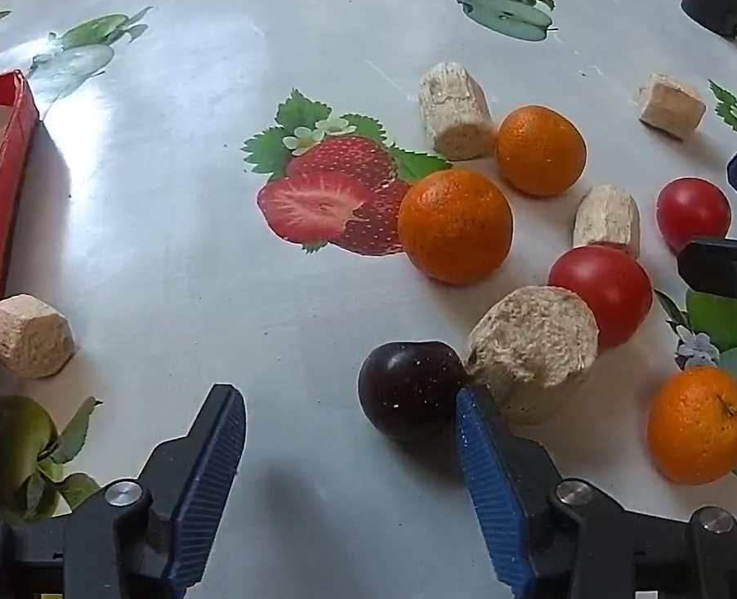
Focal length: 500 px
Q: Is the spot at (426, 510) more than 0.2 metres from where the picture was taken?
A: No
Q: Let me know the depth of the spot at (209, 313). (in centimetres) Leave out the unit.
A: 15.2
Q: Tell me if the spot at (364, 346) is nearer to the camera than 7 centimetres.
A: No
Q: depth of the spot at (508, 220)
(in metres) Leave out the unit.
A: 0.148
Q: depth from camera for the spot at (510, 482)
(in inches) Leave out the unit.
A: 3.2
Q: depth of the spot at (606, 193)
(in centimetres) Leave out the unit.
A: 15.8
